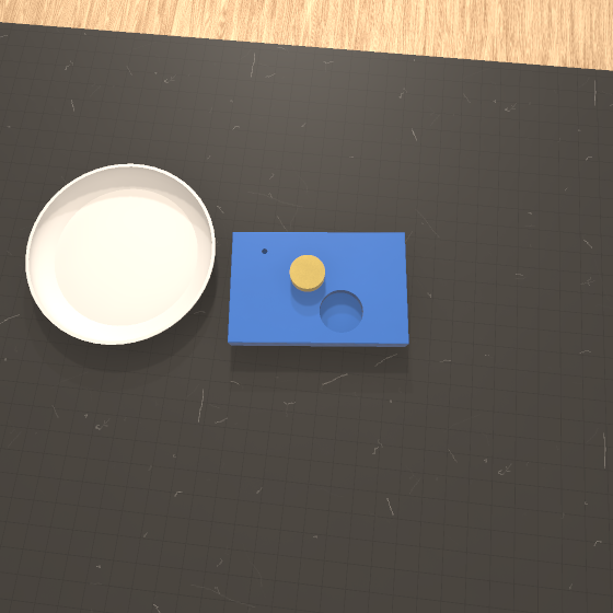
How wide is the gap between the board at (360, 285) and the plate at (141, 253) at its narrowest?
About 14 mm.
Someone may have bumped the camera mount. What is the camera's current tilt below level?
About 77°.
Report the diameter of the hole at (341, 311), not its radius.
About 34 mm.
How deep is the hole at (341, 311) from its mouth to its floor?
About 8 mm.
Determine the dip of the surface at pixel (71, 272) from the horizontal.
About 0°.
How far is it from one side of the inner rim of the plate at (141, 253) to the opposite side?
About 150 mm.
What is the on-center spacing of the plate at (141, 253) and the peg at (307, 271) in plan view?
About 154 mm.
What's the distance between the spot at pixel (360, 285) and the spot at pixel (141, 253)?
About 185 mm.
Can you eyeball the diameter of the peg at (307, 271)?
About 28 mm.
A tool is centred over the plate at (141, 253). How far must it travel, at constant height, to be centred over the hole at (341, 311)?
About 186 mm.
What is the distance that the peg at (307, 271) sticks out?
About 9 mm.
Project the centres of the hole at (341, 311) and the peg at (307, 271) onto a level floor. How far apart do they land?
About 39 mm.
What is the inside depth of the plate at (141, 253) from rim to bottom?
About 12 mm.
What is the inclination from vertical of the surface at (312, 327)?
About 90°.
